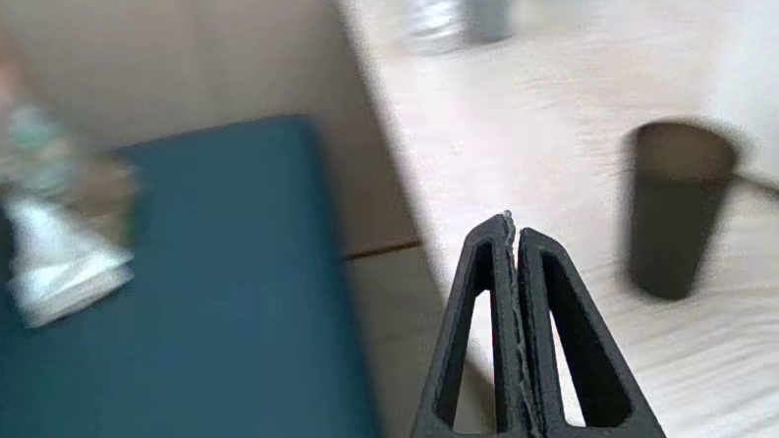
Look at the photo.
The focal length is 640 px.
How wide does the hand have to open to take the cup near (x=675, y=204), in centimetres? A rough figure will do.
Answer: About 6 centimetres.
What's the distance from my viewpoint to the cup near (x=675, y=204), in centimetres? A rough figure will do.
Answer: About 41 centimetres.
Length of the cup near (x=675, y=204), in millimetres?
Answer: About 130 millimetres.
